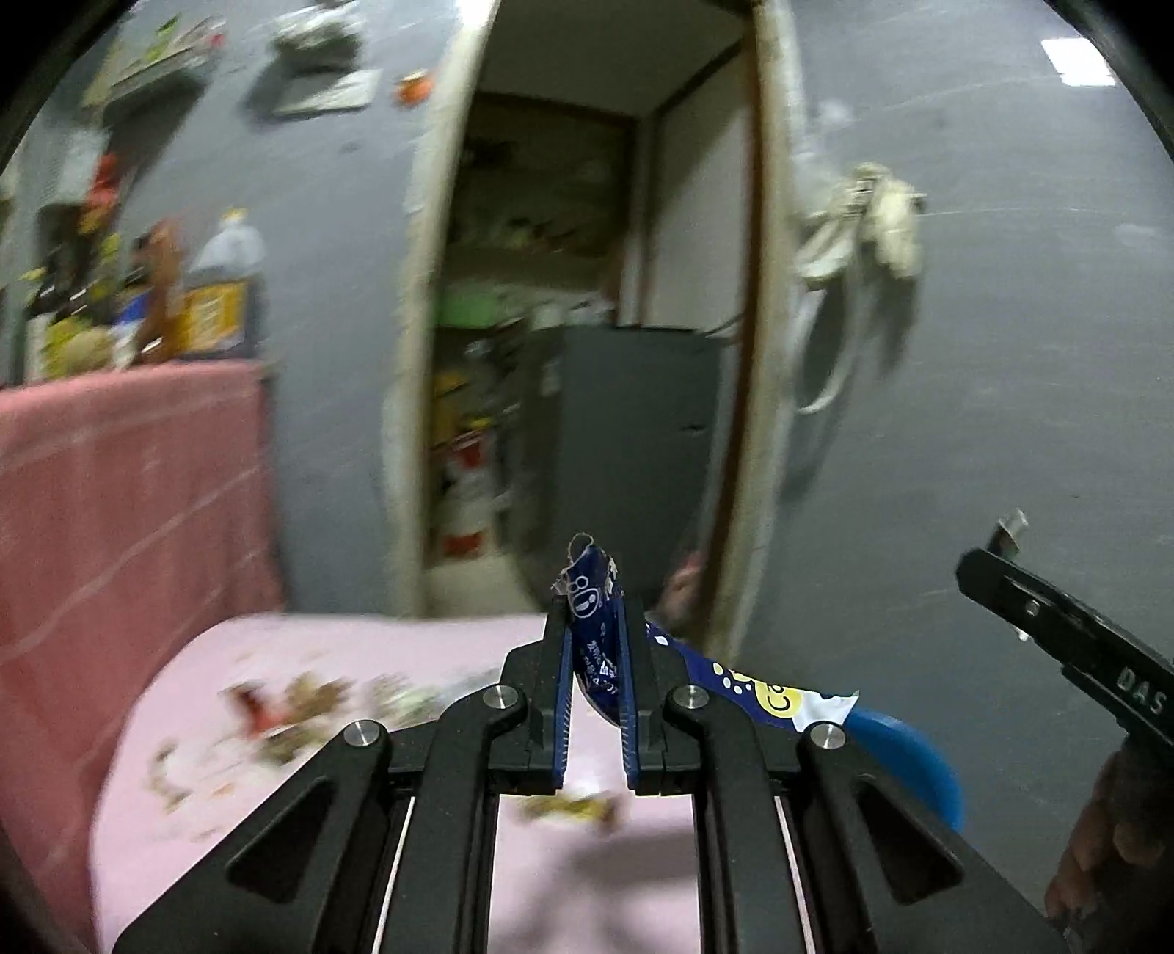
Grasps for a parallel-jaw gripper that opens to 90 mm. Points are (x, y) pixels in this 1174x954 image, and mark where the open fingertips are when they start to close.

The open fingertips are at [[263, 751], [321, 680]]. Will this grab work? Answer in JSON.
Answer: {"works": true}

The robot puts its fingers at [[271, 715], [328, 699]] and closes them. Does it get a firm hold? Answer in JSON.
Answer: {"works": false, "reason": "too_narrow"}

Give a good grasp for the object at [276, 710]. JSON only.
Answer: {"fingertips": [[279, 695], [323, 720]]}

